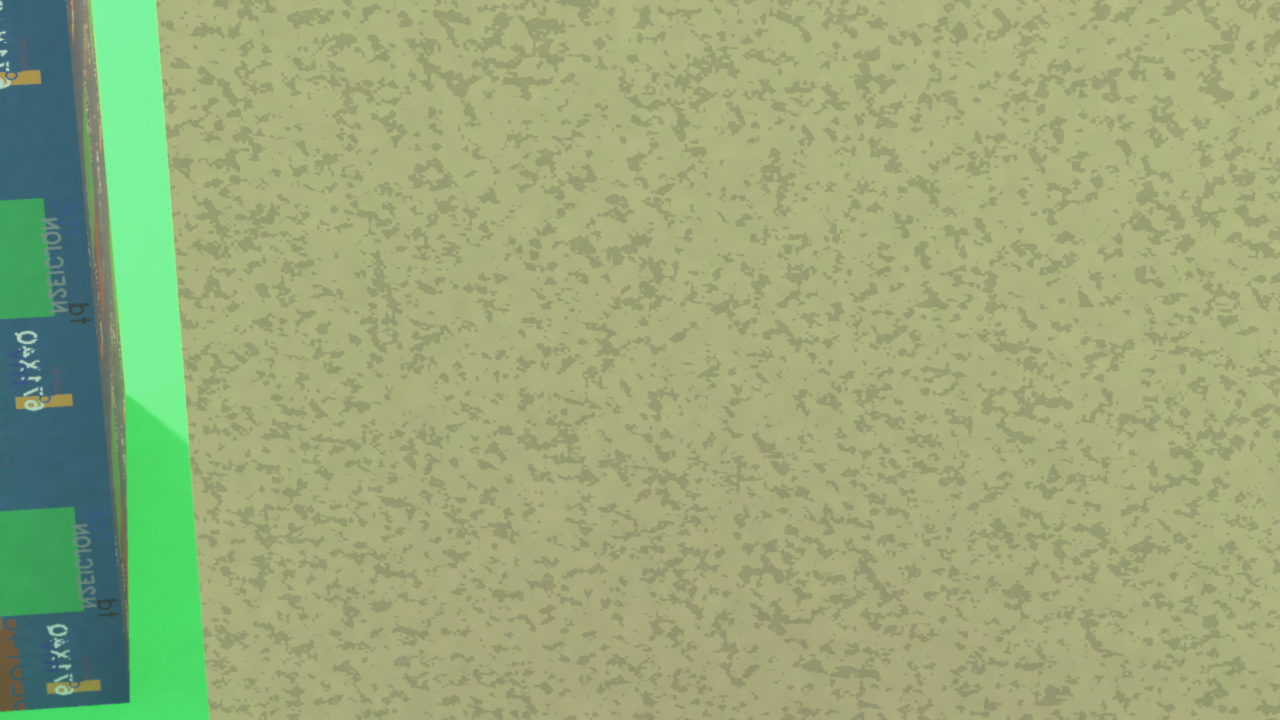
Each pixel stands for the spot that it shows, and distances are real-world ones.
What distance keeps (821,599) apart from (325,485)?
0.060 m

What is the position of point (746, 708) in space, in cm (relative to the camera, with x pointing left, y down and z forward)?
(-1.3, 4.2, 44.7)

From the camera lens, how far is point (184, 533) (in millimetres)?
560

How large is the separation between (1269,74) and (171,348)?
256 mm

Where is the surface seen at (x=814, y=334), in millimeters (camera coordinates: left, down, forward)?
(-19, -3, 413)

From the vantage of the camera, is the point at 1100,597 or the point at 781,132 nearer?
the point at 781,132

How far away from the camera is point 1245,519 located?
1.380 feet

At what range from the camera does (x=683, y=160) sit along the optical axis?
40.1cm

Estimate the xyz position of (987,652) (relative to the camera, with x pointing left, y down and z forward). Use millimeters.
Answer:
(-41, 34, 437)

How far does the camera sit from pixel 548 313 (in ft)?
1.363

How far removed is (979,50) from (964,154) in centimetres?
1.3

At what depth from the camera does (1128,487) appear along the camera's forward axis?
1.378 ft

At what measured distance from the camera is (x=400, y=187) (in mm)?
408

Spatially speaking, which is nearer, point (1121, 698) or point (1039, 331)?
point (1039, 331)

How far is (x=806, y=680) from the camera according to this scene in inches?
17.45

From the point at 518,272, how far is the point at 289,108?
0.032m

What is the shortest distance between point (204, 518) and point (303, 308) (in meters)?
0.035

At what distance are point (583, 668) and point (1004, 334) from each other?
0.072m

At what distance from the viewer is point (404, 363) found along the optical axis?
1.385ft

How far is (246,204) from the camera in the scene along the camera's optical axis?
1.350 feet

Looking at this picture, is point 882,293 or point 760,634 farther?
point 760,634
